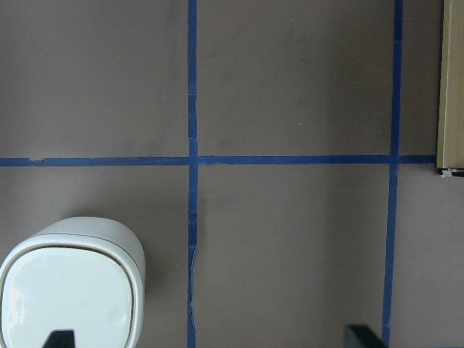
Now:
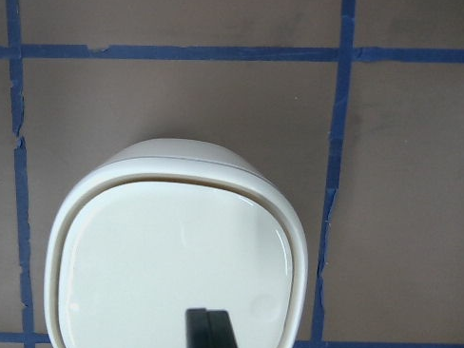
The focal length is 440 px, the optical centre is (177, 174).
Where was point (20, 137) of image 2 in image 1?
out of view
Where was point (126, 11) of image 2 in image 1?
[54, 137]
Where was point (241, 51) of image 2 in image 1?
[128, 160]
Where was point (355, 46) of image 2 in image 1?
[199, 155]
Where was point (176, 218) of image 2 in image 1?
[65, 268]
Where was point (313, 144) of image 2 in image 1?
[178, 216]
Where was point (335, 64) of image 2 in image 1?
[187, 166]
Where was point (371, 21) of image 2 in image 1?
[207, 140]
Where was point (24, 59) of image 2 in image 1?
out of view
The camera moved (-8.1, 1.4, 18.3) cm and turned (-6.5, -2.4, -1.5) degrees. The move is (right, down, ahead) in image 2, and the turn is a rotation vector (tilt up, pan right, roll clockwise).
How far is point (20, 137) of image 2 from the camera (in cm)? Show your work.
Same point in image 1: out of view, so can't triangulate
Depth ≈ 33.8 cm
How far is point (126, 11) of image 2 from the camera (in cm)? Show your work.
Same point in image 1: (54, 137)
Lens distortion: small
With the camera's turn undone = (54, 137) rotated by (6.5, 2.4, 1.5) degrees = (73, 84)
Disparity in y = 84 - 11 = 73 px
Pixels from centre = 84 - 174 = -90 px
Depth = (focal length · move down - pixels from centre · move ahead) / disparity = (440 · 1.4 - (-90) · 18.3) / 73 = (616 - (-1647)) / 73 = 2263 / 73 = 31.0 cm
